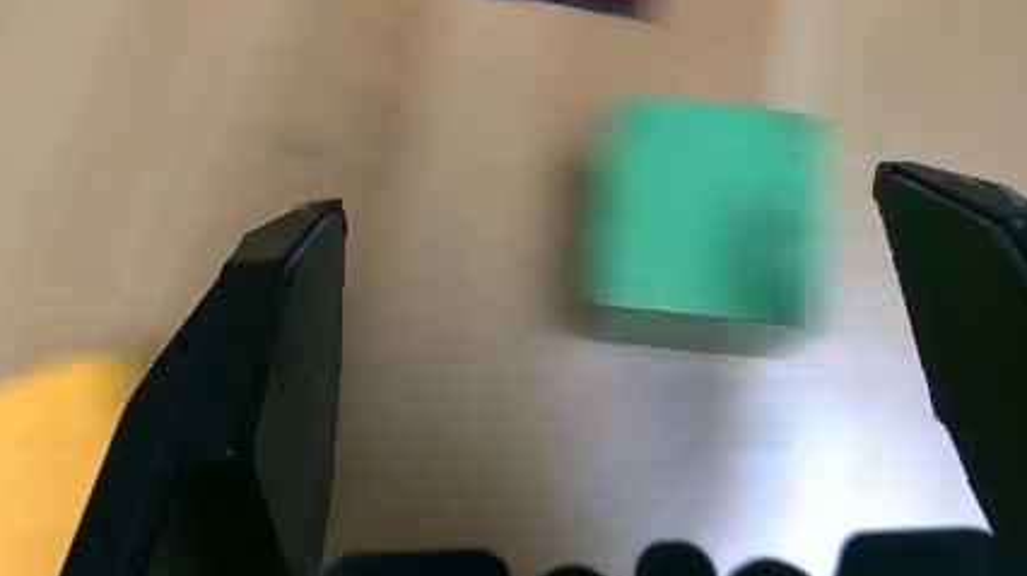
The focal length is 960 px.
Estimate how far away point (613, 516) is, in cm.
18.4
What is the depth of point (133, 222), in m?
0.21
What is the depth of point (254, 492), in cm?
7.7
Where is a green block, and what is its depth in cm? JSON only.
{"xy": [702, 208], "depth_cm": 17.0}
